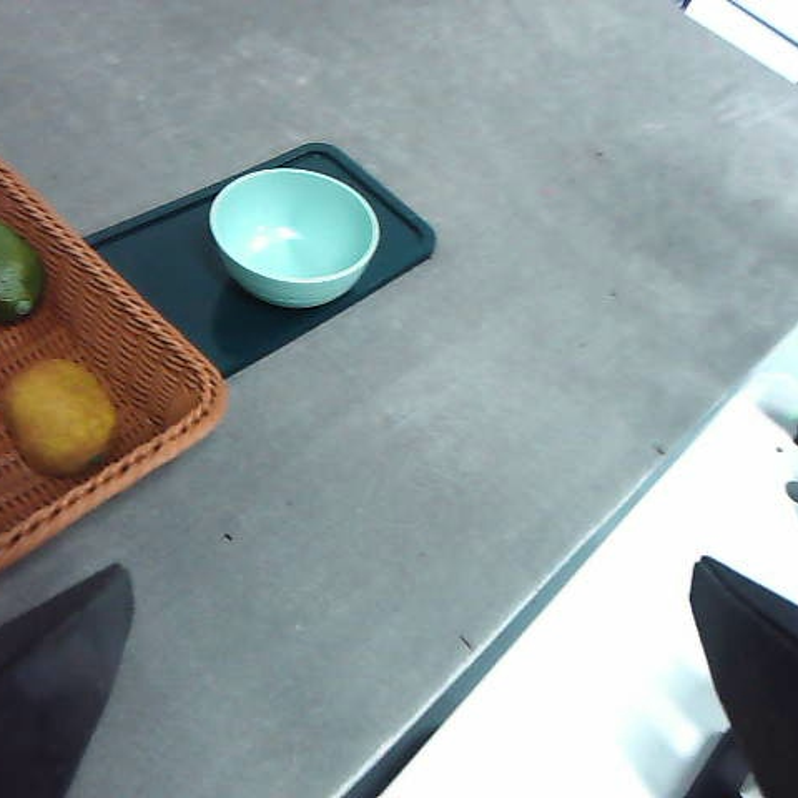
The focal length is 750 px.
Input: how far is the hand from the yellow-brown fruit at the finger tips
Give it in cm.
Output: ~36.3 cm
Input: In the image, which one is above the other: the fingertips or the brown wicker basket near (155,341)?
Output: the brown wicker basket near (155,341)
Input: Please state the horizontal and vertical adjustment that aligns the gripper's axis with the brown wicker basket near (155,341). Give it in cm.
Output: left by 16.0 cm / down by 5.7 cm
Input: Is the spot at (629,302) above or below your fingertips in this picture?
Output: above
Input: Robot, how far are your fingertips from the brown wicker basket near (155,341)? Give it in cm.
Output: ~38.1 cm
